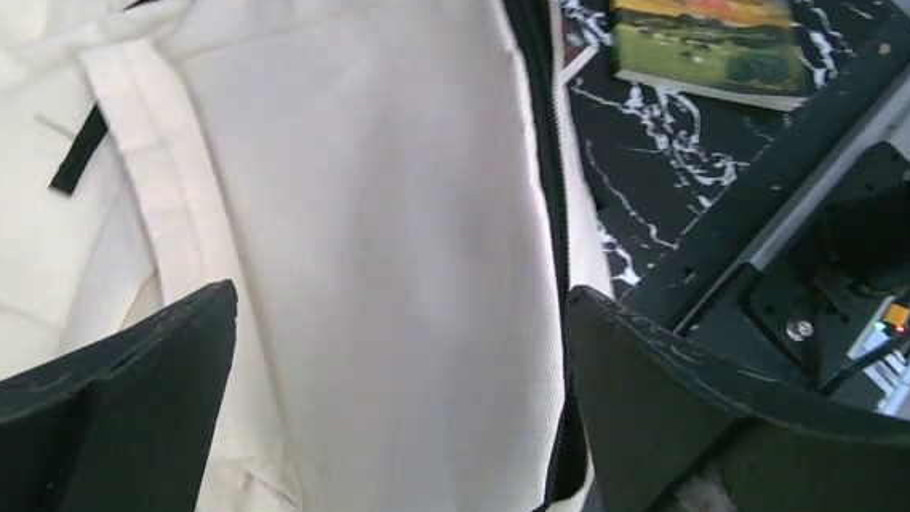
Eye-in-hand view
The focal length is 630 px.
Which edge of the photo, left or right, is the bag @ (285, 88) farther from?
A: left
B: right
B: right
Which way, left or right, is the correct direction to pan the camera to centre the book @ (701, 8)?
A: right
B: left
A: right
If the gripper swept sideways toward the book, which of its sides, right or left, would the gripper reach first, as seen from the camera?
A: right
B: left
B: left
